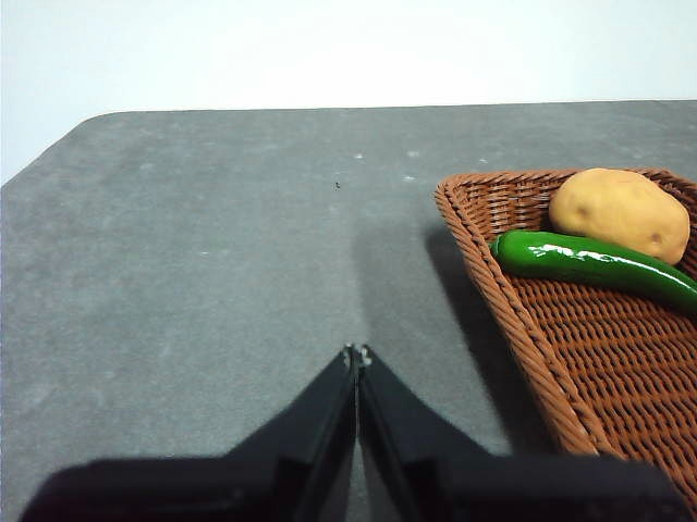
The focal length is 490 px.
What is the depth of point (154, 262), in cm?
38.2
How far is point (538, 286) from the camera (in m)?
0.337
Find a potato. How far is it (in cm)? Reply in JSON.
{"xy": [618, 207], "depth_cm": 32.3}
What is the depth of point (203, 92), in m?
0.702
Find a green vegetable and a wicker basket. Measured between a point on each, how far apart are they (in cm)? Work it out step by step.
Green vegetable: at (528, 255), depth ≈ 33.2 cm
Wicker basket: at (606, 358), depth ≈ 27.8 cm
Gap across the image ≈ 6.3 cm
Depth gap = 33.2 - 27.8 = 5.4 cm
Distance = sqrt(gap across the image^2 + depth gap^2) = sqrt(6.3^2 + 5.4^2) = 8.3 cm
